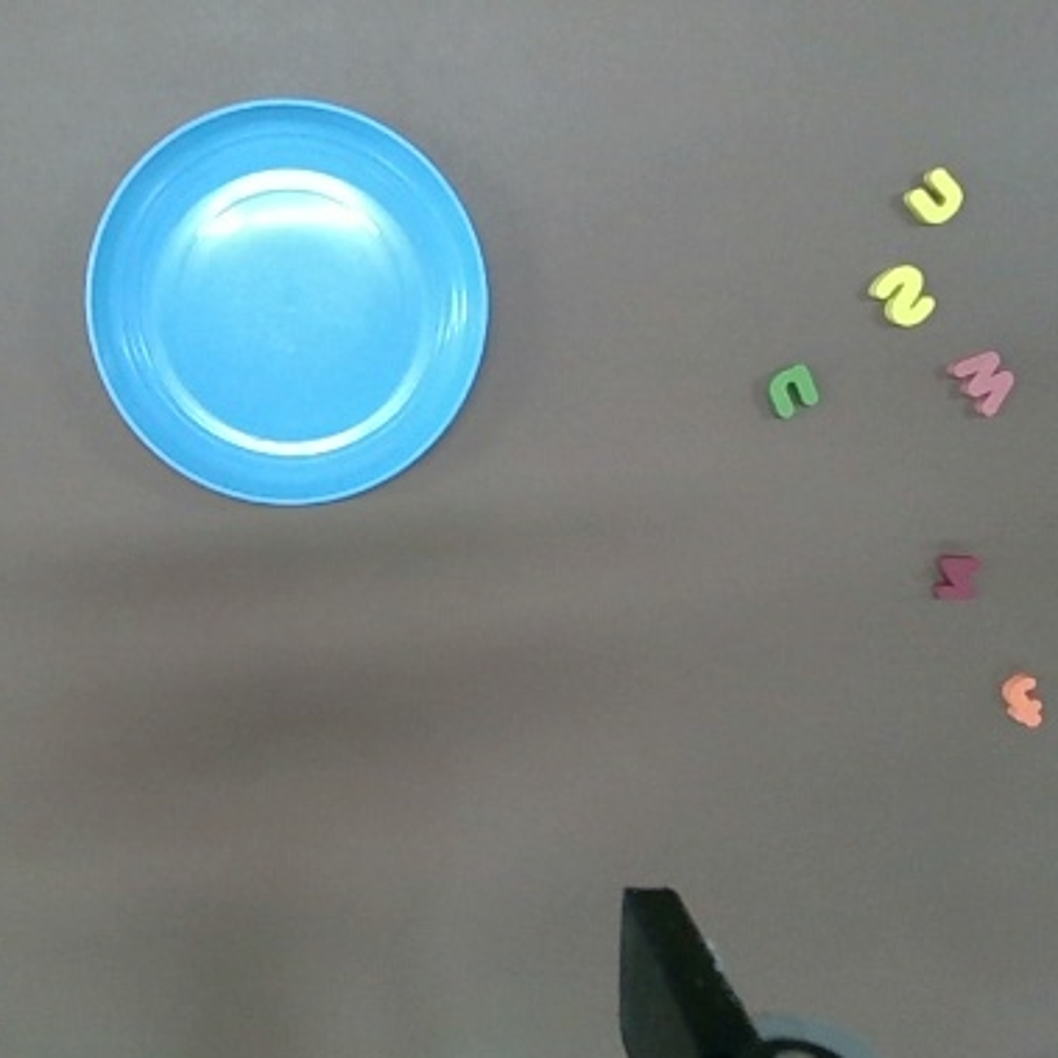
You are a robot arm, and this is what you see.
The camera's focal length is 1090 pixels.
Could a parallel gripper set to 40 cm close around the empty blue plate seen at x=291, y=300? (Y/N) Y
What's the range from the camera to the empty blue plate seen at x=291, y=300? 21.6 in
